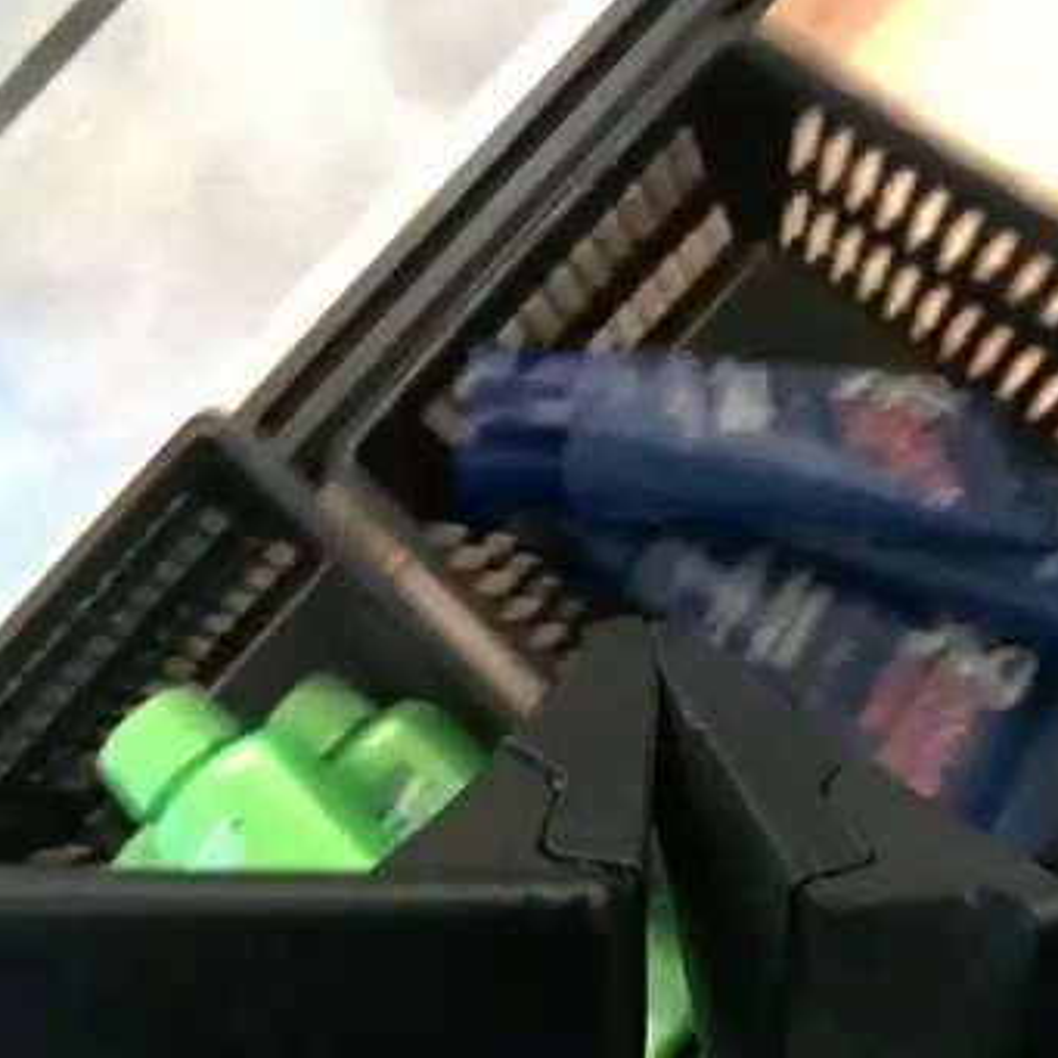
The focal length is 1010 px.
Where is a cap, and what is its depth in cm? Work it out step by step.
Pixel: (175, 730)
Edge pixels: (112, 793), (209, 700)
Size in pixels = √((209 − 112)² + (793 − 700)²) = 134 px
Real size ≈ 2.3 cm
Distance = focal length × real size / size in pixels = 1010 × 2.3 / 134 = 17.3 cm
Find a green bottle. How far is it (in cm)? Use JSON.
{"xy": [237, 805], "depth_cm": 17.2}
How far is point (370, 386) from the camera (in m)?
0.206
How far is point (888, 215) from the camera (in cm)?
18.1
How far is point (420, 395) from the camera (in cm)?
17.6
